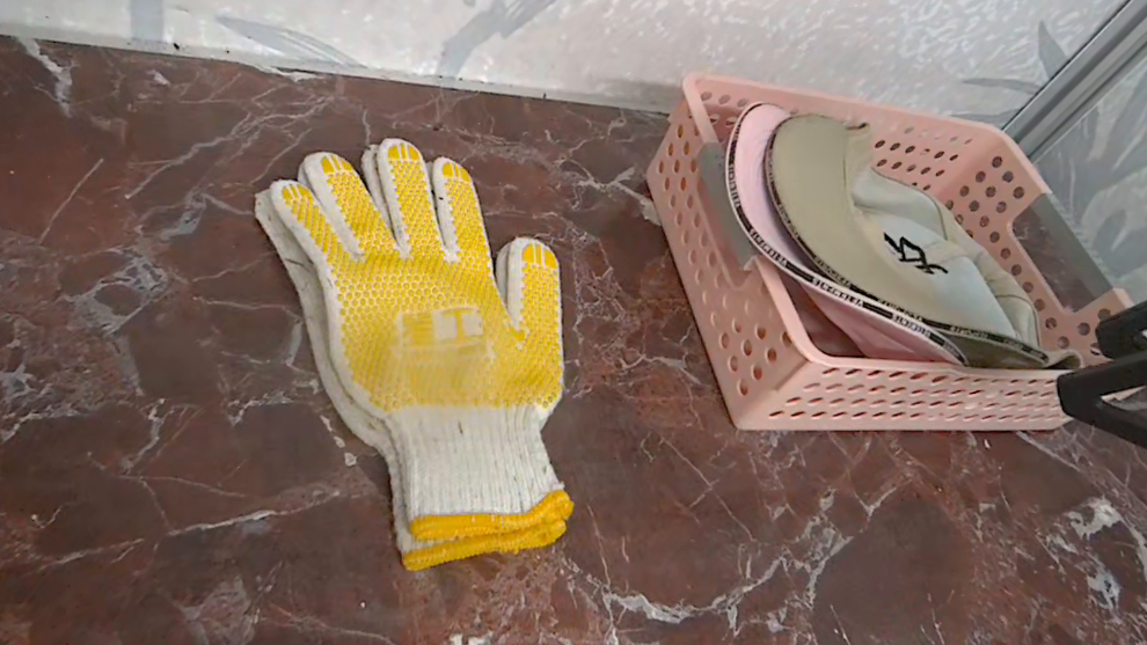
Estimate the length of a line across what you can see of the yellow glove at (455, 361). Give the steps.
Physical span ≈ 23.1 cm
Endpoints: (373, 148), (527, 545)
Span in pixels = √((527 - 373)² + (545 - 148)²) = 426 px
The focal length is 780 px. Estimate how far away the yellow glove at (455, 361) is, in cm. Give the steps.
Depth = focal length · physical span / span in pixels = 780 · 23.1 / 426 = 42.3 cm
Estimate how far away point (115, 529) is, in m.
0.314
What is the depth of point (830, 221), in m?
0.447
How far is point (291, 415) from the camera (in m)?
0.368
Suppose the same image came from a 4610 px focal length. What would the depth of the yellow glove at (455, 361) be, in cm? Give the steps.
Depth = focal length · physical span / span in pixels = 4610 · 23.1 / 426 = 250.0 cm
